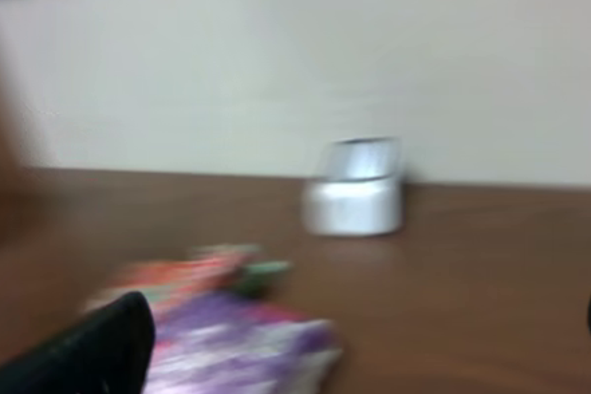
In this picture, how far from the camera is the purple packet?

28.9cm.

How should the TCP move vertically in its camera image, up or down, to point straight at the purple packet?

Down.

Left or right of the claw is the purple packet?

Left.

